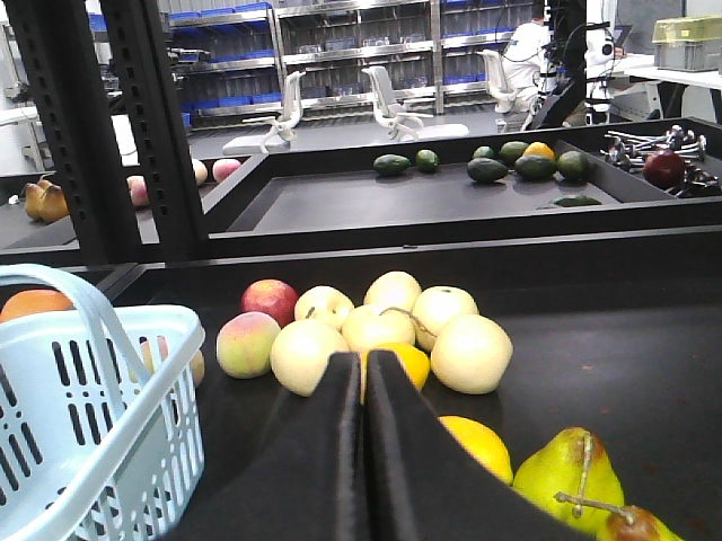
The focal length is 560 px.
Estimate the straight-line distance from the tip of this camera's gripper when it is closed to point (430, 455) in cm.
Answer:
4.4

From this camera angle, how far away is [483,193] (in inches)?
49.75

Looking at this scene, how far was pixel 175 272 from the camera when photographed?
834 millimetres

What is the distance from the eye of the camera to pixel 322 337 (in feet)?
1.930

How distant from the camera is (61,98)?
79.6cm

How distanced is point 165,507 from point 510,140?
132.5 centimetres

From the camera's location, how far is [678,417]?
520 mm

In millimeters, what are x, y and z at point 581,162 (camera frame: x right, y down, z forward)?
(494, -203, 1247)

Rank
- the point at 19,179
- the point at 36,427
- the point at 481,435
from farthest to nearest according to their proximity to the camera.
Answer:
the point at 19,179, the point at 36,427, the point at 481,435

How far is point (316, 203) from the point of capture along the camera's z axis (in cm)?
131.1

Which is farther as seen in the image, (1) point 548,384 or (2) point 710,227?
(2) point 710,227

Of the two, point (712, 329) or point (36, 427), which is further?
point (712, 329)

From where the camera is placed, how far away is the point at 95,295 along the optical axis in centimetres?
34.0

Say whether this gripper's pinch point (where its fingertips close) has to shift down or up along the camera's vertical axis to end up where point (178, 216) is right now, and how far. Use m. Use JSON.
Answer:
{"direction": "up", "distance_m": 0.086}

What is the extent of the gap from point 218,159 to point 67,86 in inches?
31.71

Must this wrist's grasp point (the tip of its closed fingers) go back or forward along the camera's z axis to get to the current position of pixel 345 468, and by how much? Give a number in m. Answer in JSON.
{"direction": "back", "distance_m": 0.046}

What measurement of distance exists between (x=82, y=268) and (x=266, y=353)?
41.3 centimetres

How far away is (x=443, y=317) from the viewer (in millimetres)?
626

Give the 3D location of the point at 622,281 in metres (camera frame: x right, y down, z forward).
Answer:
(0.368, 0.039, 0.788)

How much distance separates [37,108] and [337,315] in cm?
52.7

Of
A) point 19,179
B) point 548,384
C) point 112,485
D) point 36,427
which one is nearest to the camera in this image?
point 112,485

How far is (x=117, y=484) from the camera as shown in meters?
0.354

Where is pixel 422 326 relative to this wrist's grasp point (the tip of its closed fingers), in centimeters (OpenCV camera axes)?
(7.1, 5.2, 50.7)

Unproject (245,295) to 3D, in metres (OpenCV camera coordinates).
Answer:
(-0.149, 0.055, 0.729)

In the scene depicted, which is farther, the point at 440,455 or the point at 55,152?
the point at 55,152

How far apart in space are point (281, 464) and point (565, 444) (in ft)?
1.200

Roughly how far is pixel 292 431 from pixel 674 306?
753 mm
